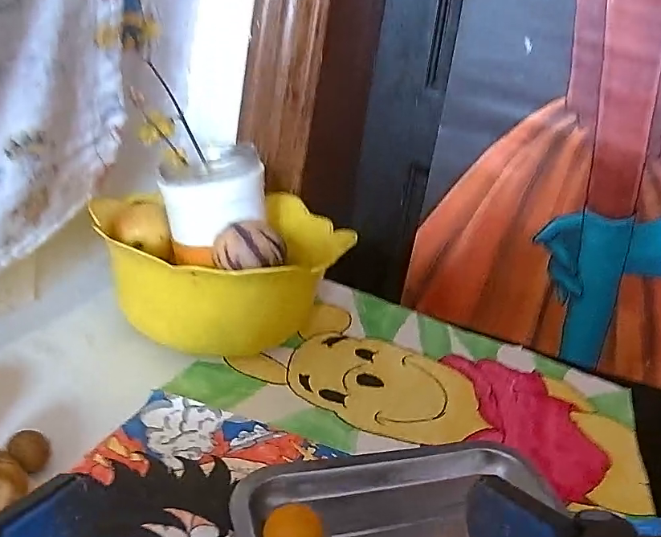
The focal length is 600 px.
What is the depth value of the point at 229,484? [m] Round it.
0.35
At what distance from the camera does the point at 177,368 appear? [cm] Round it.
46
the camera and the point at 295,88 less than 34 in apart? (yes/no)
yes
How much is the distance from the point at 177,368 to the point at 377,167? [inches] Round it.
18
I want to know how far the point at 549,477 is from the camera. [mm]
404
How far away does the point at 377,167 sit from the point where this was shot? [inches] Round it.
32
